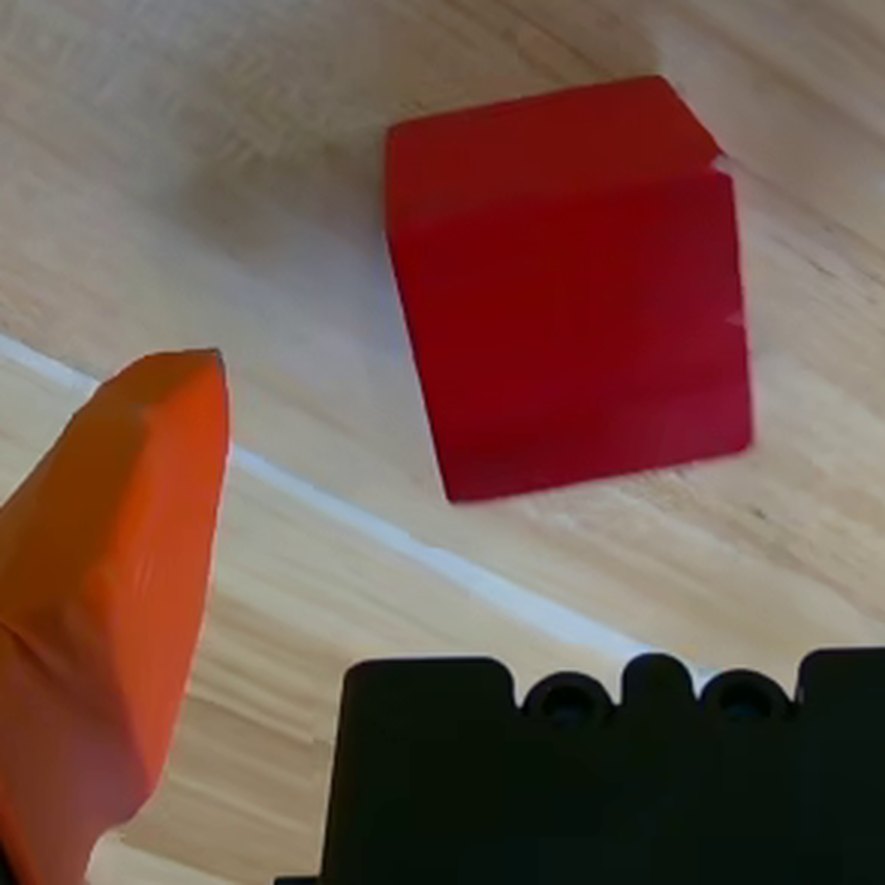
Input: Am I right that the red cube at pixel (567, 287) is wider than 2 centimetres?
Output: yes
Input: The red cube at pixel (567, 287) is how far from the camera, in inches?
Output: 5.4 inches
